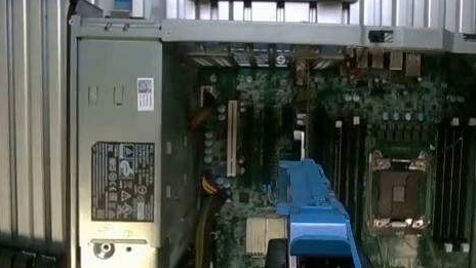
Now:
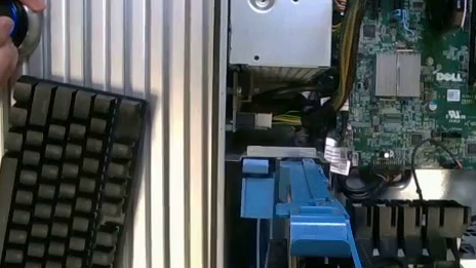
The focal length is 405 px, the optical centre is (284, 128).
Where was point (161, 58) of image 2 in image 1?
hidden
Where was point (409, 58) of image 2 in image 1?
[276, 221]
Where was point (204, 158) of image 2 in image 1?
out of view
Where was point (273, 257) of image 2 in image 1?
on the gripper
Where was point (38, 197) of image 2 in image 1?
out of view
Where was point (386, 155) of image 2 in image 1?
out of view
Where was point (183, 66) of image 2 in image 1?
hidden
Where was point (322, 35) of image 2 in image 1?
out of view
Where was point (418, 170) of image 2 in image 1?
out of view
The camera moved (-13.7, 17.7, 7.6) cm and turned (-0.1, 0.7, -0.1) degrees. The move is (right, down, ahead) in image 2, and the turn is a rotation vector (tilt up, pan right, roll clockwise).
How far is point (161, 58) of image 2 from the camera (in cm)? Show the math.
Match in image 1: hidden, so can't triangulate
Depth ≈ 41.6 cm
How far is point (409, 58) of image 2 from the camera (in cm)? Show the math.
Match in image 1: (276, 221)
Lens distortion: small
Without the rotation = (276, 221) rotated by (0.1, -0.7, 0.1) degrees = (271, 220)
Shift in y = 220 − 58 = 162 px
Pixels from centre = 220 − 128 = 92 px
Depth = (focal length × move down − pixels from centre × move ahead) / shift = (405 × 17.7 − 92 × 7.6) / 162 = (7168.5 − 699.2) / 162 = 6469.3 / 162 = 39.9 cm
